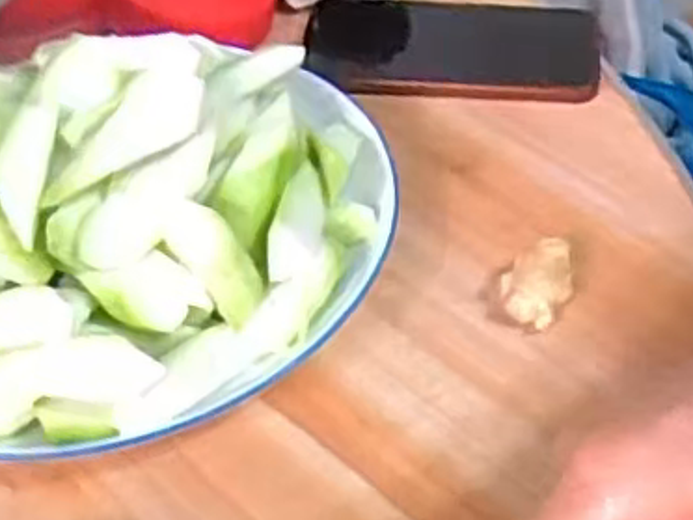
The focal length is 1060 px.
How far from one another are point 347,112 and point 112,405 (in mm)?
189

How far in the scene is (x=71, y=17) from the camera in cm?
59.0

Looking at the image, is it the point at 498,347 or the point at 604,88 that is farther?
the point at 604,88

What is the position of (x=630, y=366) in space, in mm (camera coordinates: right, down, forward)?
(117, 44, 426)

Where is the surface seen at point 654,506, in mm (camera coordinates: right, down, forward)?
(70, 56, 233)

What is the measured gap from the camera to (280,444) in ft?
1.396

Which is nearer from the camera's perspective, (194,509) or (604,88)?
(194,509)

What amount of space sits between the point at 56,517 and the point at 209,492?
0.054 m

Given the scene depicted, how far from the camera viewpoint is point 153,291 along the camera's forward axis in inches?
16.54

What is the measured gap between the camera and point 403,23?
2.036 feet

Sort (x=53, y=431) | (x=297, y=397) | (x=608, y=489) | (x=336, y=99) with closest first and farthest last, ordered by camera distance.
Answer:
(x=608, y=489), (x=53, y=431), (x=297, y=397), (x=336, y=99)

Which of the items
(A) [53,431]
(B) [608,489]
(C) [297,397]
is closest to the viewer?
(B) [608,489]

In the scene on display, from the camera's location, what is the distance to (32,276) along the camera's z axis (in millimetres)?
415

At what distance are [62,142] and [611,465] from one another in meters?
0.278

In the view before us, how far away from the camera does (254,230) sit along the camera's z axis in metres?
0.438

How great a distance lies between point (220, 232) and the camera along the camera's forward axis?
1.388ft

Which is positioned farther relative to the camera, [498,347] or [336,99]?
[336,99]

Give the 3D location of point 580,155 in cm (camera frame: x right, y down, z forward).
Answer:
(11.9, -5.3, 52.9)

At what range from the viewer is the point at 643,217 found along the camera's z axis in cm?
49.1

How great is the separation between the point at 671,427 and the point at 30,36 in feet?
1.503

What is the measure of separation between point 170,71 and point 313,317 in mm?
114

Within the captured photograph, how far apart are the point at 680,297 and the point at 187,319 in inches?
8.20

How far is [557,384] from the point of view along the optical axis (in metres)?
0.427
